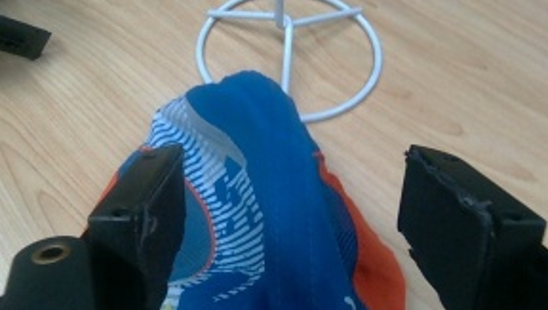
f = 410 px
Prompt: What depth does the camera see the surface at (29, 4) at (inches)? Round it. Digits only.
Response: 13

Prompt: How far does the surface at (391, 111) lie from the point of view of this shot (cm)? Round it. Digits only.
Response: 29

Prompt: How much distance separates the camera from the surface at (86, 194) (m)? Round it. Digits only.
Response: 0.25

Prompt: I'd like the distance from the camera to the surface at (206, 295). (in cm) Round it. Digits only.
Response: 15

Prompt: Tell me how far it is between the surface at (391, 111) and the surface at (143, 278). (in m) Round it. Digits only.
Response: 0.25

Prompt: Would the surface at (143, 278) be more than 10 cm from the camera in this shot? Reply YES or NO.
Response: NO

